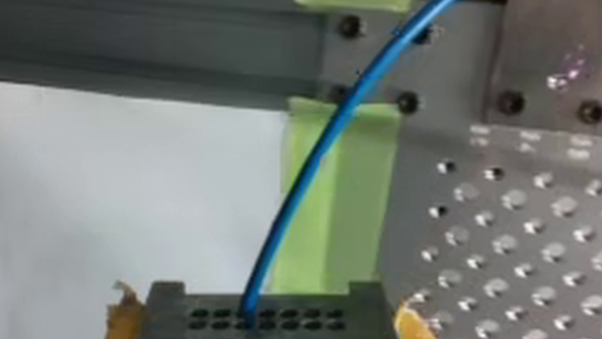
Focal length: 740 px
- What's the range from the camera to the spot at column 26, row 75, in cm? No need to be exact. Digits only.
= 39
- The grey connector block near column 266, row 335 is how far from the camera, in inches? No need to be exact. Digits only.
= 5
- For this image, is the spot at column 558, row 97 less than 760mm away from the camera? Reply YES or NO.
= YES.
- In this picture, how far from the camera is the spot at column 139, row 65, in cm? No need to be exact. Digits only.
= 37
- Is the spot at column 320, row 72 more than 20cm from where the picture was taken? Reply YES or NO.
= YES.
